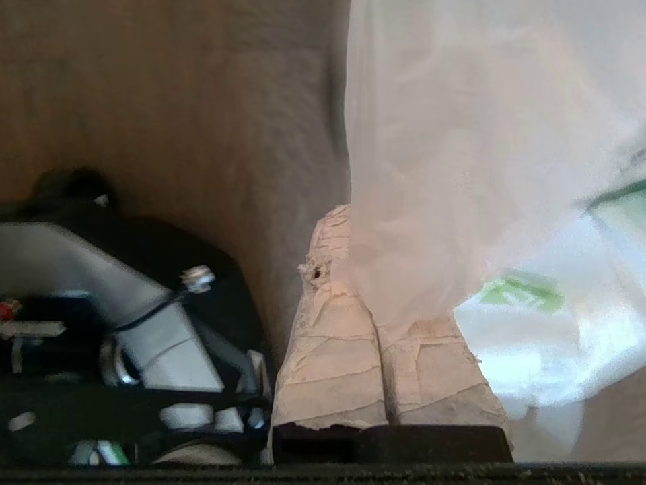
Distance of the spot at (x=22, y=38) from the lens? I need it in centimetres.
62.1 centimetres
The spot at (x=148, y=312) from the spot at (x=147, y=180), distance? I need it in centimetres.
25.9 centimetres
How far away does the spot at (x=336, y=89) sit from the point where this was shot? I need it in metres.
0.606 metres
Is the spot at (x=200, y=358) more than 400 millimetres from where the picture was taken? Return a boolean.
True
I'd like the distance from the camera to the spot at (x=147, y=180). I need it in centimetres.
69.7 centimetres
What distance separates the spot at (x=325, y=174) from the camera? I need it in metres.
0.661 metres
